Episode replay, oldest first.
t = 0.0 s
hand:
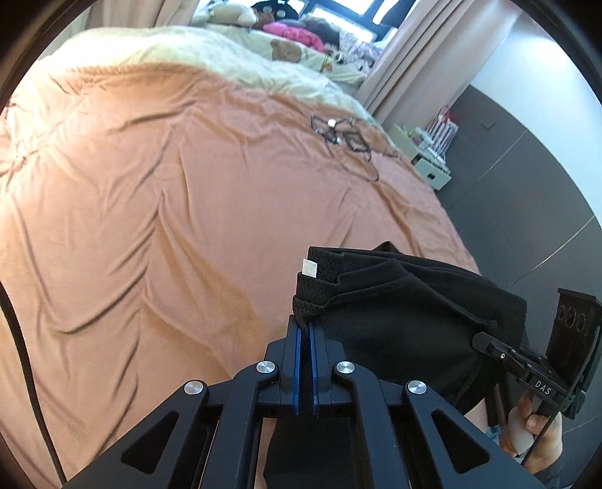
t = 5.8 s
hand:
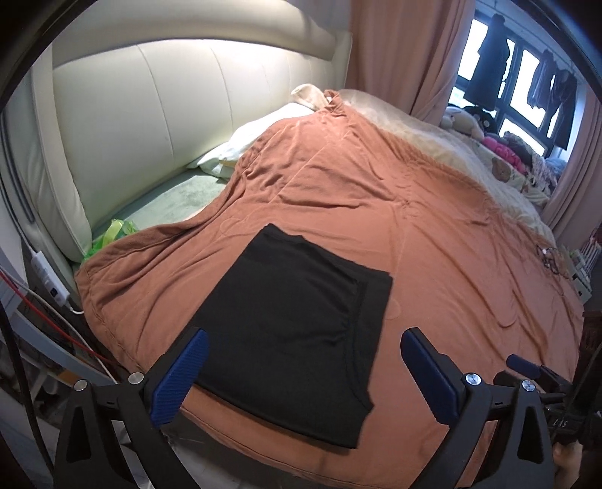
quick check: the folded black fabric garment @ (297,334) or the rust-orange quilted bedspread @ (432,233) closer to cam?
folded black fabric garment
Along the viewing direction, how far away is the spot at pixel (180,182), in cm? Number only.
54.5
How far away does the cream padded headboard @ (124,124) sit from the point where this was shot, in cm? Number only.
31.1
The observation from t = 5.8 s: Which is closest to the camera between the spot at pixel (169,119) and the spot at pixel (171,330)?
spot at pixel (171,330)
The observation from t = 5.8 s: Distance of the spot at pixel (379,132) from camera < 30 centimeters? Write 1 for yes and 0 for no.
0
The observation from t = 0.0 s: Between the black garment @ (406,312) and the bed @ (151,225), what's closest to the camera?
black garment
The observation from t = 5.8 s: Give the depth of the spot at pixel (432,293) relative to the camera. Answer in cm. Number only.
43.1
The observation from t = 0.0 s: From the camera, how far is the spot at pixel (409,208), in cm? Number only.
60.1
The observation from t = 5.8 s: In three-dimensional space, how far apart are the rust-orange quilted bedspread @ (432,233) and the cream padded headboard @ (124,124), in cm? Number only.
80.9
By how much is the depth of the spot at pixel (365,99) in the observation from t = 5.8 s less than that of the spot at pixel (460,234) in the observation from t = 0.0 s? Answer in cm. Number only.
31.1
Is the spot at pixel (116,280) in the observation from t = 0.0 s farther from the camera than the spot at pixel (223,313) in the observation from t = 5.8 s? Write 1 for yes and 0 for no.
0
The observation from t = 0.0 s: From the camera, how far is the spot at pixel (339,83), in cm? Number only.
113.7
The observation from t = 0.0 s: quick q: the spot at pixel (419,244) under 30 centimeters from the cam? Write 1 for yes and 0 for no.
0
